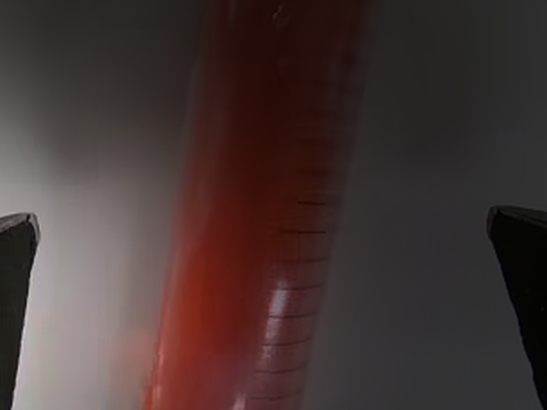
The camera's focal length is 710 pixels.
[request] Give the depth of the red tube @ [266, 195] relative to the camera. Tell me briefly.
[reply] 11.1 centimetres, roughly.
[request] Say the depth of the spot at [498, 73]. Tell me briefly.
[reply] Looks like 12.8 centimetres.
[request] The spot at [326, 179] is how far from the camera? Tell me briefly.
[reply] 11.4 centimetres, roughly.
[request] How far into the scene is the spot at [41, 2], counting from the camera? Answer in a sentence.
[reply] I'd estimate 12.0 centimetres.
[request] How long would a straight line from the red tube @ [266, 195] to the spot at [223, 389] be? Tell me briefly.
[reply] Estimated: 3.4 centimetres.
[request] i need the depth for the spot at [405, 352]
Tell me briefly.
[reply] Maybe 13.4 centimetres.
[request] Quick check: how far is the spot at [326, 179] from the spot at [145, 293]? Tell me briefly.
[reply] Around 4.3 centimetres, point to point.
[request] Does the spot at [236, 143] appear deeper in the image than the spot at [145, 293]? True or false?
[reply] False
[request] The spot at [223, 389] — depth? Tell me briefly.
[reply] Estimated at 11.8 centimetres.
